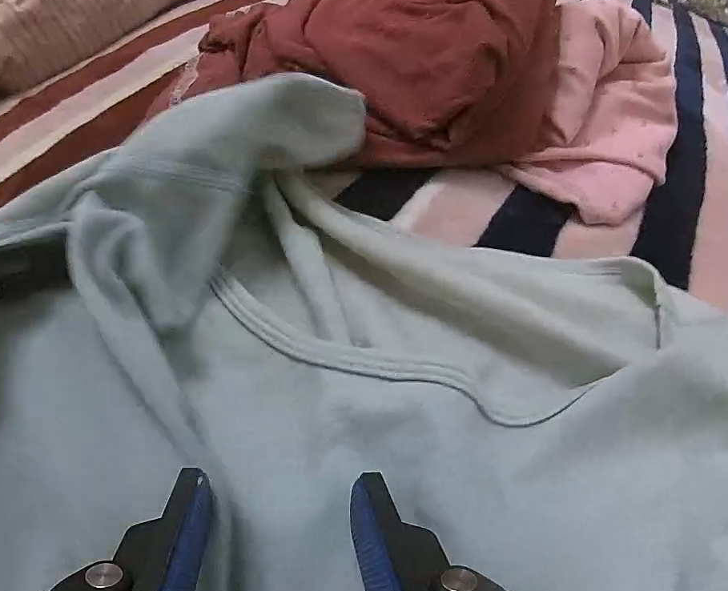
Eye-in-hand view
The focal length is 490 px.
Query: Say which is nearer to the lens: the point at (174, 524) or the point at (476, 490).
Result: point at (174, 524)
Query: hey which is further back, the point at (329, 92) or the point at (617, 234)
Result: point at (617, 234)
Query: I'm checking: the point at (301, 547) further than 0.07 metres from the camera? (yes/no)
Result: Yes
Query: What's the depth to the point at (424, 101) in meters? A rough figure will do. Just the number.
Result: 0.23
